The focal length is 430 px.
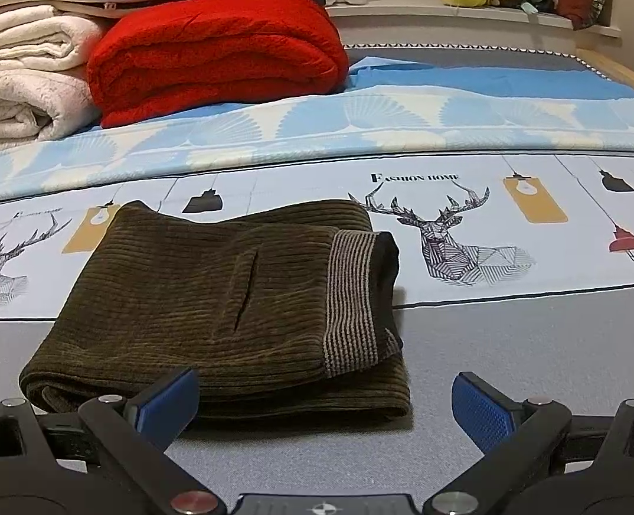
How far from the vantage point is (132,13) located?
839 millimetres

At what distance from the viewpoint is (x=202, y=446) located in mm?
299

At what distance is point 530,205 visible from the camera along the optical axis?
52.3cm

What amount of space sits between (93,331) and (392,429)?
260 millimetres

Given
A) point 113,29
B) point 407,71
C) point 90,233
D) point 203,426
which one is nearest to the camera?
point 203,426

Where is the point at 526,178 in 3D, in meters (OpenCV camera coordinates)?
(0.301, -0.115, 0.579)

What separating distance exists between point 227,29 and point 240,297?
653 mm

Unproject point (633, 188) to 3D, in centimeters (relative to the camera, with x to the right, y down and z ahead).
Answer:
(48.1, -10.9, 54.2)

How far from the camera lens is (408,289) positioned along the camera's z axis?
16.60 inches

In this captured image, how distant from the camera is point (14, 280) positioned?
1.613ft

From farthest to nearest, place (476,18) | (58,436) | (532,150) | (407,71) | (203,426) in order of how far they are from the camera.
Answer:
1. (476,18)
2. (407,71)
3. (532,150)
4. (203,426)
5. (58,436)

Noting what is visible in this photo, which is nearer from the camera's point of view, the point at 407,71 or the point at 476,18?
the point at 407,71

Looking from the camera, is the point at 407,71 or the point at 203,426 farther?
the point at 407,71

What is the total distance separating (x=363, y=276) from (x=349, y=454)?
0.130 metres

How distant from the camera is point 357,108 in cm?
80.7

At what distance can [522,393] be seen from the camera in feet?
1.022

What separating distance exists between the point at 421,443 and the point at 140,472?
0.268m

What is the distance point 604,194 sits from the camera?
20.99 inches

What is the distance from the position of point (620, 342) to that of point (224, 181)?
1.811ft

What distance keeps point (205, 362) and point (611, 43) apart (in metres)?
1.611

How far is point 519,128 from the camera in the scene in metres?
0.706

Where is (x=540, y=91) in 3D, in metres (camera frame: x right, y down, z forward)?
(0.527, -0.398, 0.899)

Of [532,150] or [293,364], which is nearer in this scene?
[293,364]
